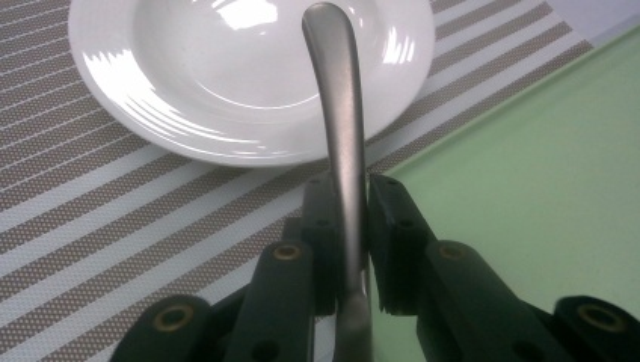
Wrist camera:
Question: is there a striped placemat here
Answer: Yep.

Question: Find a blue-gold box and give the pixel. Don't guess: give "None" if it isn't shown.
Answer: None

